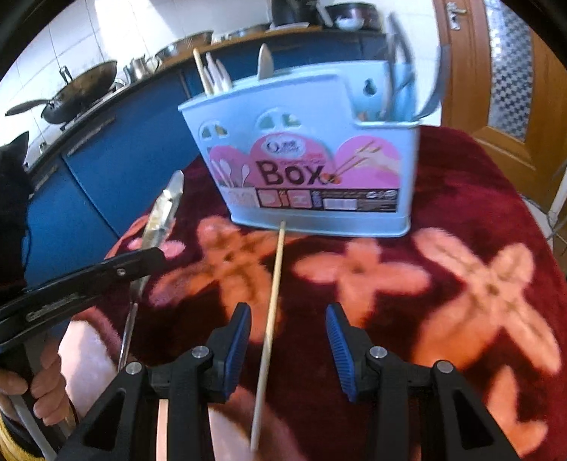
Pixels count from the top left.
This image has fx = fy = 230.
Q1. How far does the camera sit from the surface at x=91, y=206?
[A] 300 mm [B] 193 mm [C] 467 mm
A1. [C] 467 mm

Q2. Looking at this photo, what's the depth of the single wooden chopstick seen at x=270, y=328?
[A] 99 mm [B] 146 mm
A2. [B] 146 mm

Q3. Please compute the straight-line distance between the surface at x=407, y=161 and the single wooden chopstick seen at x=270, y=328.
[A] 321 mm [B] 1456 mm [C] 683 mm [D] 151 mm
A3. [D] 151 mm

Q4. Is the box seen at x=309, y=169 in front of the surface at x=407, y=161, as seen from the camera?
[A] No [B] Yes
A4. [A] No

Q5. is the surface at x=294, y=182 further away than 300 mm from cam
[A] No [B] Yes
A5. [A] No

Q6. Give me the range from the camera to the surface at x=224, y=302.
[A] 103 mm [B] 174 mm
A6. [B] 174 mm

Q7. depth from camera for the surface at x=116, y=263
[A] 54 mm [B] 82 mm [C] 125 mm
A7. [C] 125 mm

